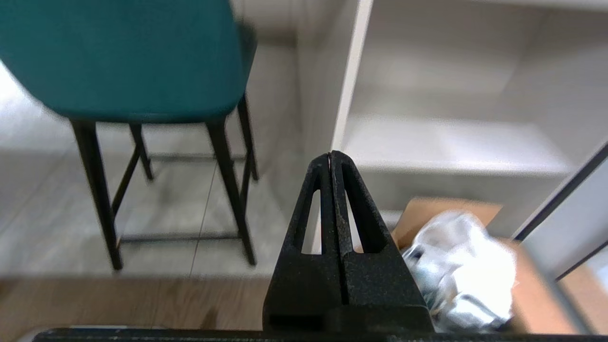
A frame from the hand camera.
Query: Can you tell if the point at <150, 286> is more than 20 in away from the camera?
(A) No
(B) Yes
Result: B
Query: The point at <468, 310> or the point at <245, 236>: which one is nearer the camera?
(A) the point at <245, 236>
(B) the point at <468, 310>
Result: B
Query: How far is the point at <491, 223> from where the picture was taken?
(A) 54.2 in
(B) 38.7 in
(C) 76.0 in
Result: B
Query: Camera-to-point at <64, 274> range?
(A) 8.7 in
(B) 13.9 in
(C) 22.2 in
(D) 35.4 in
Result: D
Query: Tell me which of the point at <35, 213> and the point at <587, 272> sits nearer to the lens.
(A) the point at <35, 213>
(B) the point at <587, 272>
Result: B
